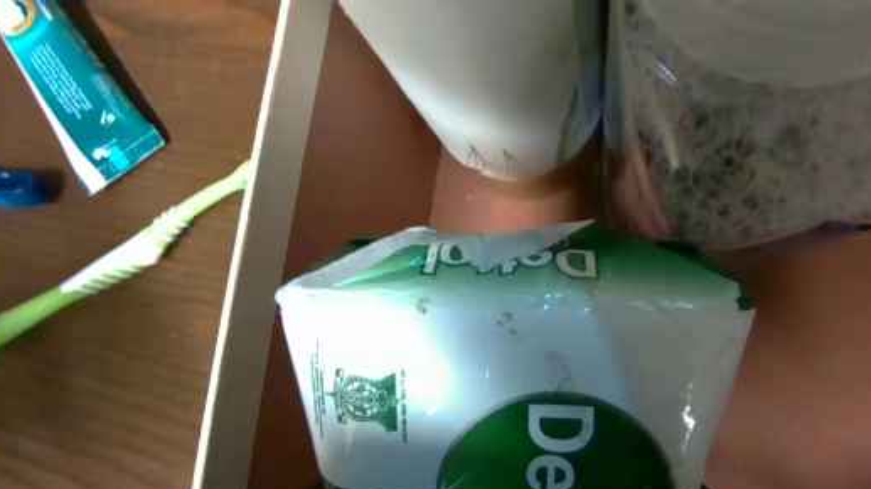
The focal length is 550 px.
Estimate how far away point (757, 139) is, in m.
0.070
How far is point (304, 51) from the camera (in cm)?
10.1
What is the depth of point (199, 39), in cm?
20.7
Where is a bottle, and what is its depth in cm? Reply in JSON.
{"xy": [482, 85], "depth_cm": 9.3}
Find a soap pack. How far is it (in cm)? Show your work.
Pixel: (518, 388)
Edges: (305, 413), (720, 413)
Size in pixels = 720 − 305 = 415 px
Actual size ≈ 4.9 cm
Depth = focal length × actual size ÷ size in pixels = 550 × 4.9 ÷ 415 = 6.5 cm
